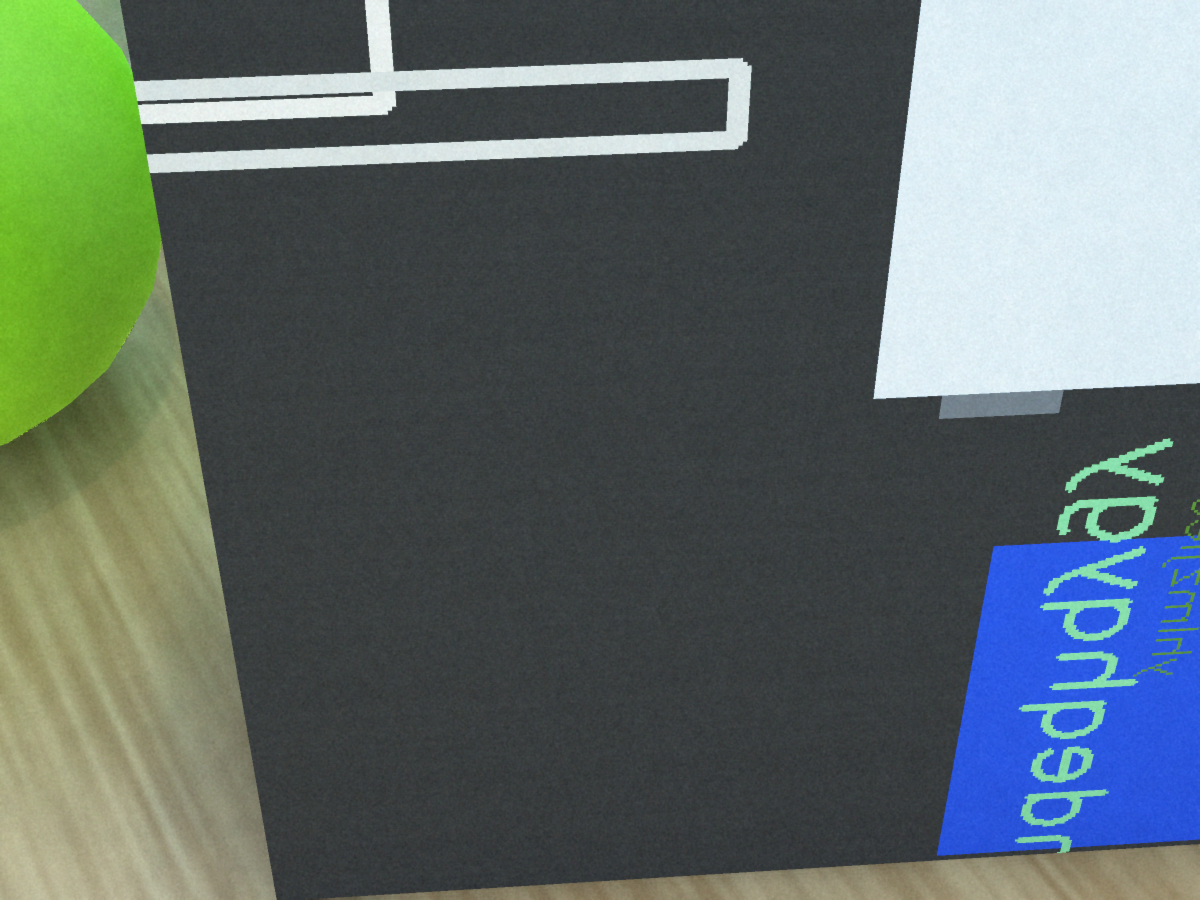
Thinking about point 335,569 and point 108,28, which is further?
point 108,28

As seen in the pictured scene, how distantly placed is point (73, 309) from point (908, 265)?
5.22 inches

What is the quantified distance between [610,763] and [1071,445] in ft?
0.212

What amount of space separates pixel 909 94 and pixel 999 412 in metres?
0.039

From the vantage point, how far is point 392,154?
17.3cm

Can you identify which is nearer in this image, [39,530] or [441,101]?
[441,101]

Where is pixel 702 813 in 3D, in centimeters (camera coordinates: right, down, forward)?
(1.2, 4.3, 23.6)

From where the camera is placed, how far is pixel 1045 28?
169mm

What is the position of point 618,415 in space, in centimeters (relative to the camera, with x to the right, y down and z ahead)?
(0.2, -0.3, 19.4)

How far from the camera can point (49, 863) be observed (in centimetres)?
24.6

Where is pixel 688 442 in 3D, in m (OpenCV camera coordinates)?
(0.009, -0.001, 0.197)

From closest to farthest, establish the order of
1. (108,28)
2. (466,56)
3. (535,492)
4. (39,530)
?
(466,56) → (535,492) → (39,530) → (108,28)

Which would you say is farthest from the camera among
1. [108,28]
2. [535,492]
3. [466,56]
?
[108,28]

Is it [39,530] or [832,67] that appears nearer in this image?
[832,67]

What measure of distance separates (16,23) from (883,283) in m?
0.138

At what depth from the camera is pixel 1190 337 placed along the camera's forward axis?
19.3cm

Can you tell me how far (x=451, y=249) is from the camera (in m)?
0.180

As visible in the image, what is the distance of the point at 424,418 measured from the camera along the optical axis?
0.193m

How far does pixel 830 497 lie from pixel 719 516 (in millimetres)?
11

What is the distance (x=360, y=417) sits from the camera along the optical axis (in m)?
0.192

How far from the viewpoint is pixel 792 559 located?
209 millimetres

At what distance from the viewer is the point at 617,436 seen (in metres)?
0.196
